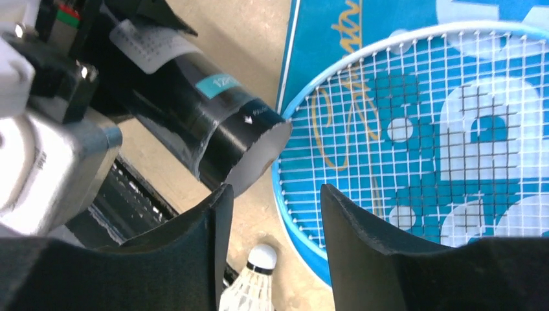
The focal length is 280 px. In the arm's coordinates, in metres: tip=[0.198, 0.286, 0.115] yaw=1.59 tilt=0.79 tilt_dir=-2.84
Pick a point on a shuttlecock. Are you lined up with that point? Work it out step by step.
Shuttlecock: pixel (246, 296)
Going straight down, the gripper lands at: (307, 163)
Gap right in the image ≈ -0.058 m
Gap up in the image ≈ -0.132 m
Image right, in the arm's axes = (cos(yaw), sin(yaw)) = (cos(1.59), sin(1.59)) = (-0.019, 1.000)
Image up, in the arm's axes = (-sin(yaw), cos(yaw)) = (-1.000, -0.019)
Move = gap right × image right + gap up × image up = -0.058 × (-0.019, 1.000) + (-0.132) × (-1.000, -0.019) = (0.133, -0.055) m
New position = tip + move = (0.198, 0.286) + (0.133, -0.055) = (0.331, 0.231) m
Distance to move = √(0.133² + (-0.055)²) = 0.144 m
Lined up (within 0.02 m)? 0.144 ≥ 0.02, so no
